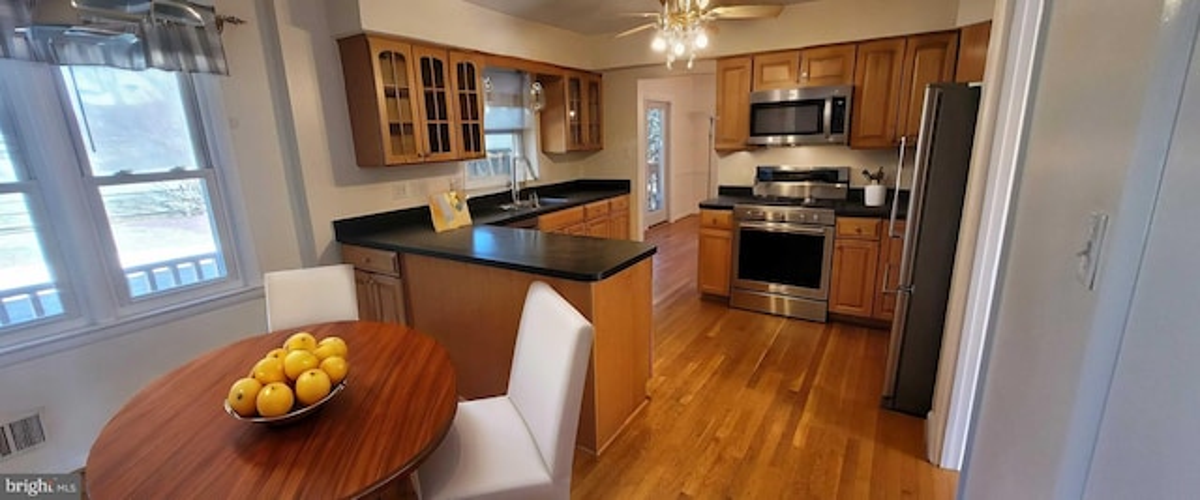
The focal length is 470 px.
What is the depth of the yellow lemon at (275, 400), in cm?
110.5
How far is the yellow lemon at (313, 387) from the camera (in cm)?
115.3
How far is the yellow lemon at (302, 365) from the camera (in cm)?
120.5
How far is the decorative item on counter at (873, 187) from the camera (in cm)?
344.9
